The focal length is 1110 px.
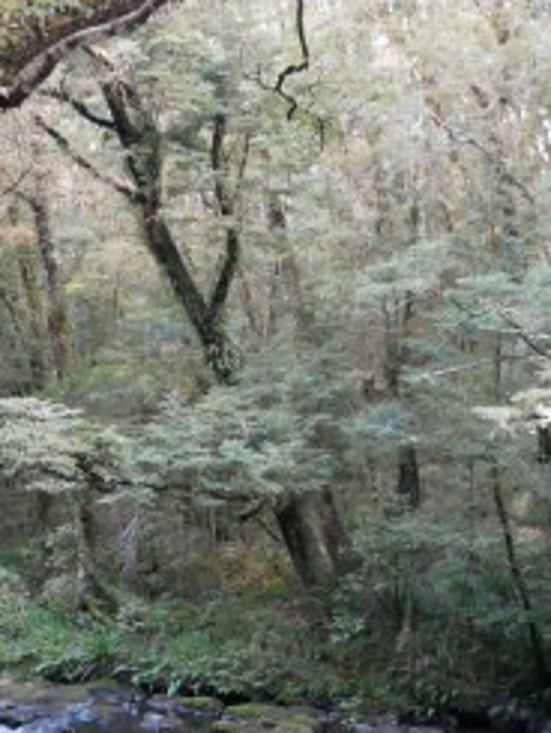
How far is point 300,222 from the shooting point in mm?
17366

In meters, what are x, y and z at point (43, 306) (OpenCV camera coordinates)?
(-4.64, -1.13, 22.80)

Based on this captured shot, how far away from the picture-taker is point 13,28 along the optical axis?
130 inches

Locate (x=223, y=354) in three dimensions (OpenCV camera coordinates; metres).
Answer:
(-0.80, -0.14, 17.39)

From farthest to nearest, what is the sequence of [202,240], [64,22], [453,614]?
[202,240], [453,614], [64,22]

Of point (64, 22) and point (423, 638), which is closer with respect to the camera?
point (64, 22)

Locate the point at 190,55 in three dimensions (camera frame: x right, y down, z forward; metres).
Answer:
(-1.16, -4.19, 16.22)

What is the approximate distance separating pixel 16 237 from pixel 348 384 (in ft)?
20.1

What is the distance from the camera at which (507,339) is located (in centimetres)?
1549

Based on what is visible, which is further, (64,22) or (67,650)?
(67,650)

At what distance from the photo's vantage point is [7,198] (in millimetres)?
18883

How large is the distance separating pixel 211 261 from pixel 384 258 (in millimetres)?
4245

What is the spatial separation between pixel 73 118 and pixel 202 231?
2.77 m

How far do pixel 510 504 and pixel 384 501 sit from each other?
7.63ft

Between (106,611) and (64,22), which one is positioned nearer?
(64,22)

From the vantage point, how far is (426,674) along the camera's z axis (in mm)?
15064

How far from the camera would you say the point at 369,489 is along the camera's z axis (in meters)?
18.4

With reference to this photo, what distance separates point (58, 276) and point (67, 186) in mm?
3613

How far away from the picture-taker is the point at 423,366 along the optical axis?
16.3 m

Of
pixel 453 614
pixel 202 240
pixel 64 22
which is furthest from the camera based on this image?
pixel 202 240

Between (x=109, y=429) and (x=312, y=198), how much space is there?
4.95m

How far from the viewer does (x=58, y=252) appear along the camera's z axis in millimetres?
20889

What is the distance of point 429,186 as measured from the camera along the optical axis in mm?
17749
